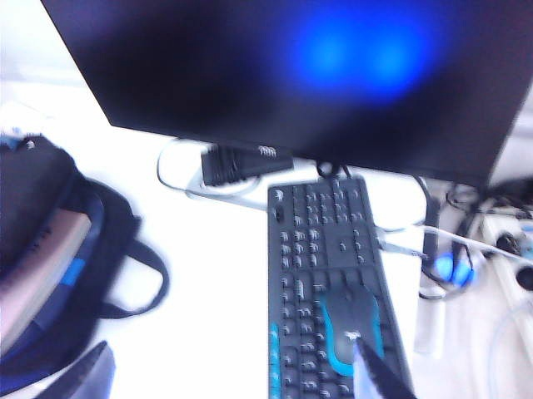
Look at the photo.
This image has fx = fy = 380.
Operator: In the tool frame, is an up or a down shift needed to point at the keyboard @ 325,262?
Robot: down
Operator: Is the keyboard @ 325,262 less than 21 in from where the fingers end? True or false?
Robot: true
